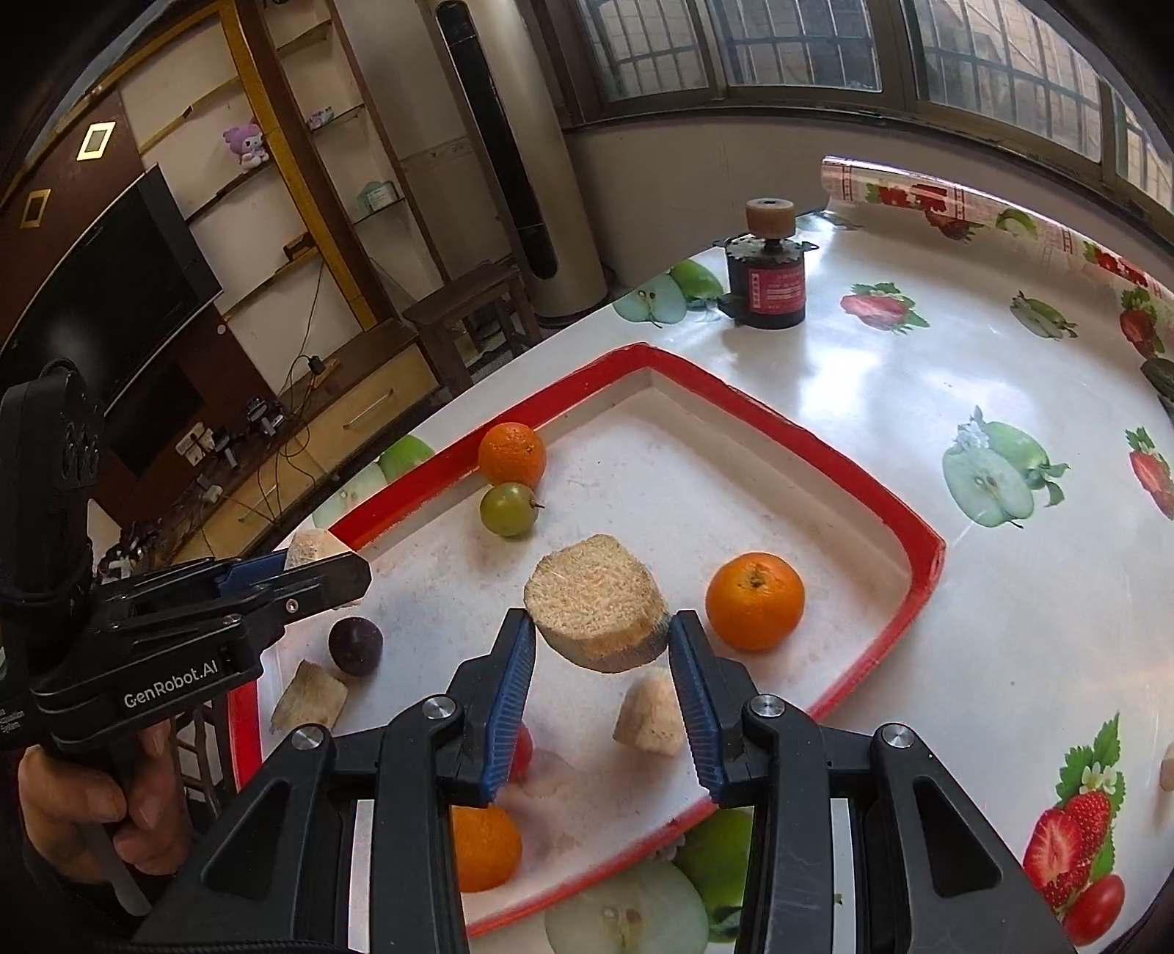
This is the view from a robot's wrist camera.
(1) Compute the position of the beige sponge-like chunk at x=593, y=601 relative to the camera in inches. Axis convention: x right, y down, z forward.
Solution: (-0.1, 1.0, 4.5)
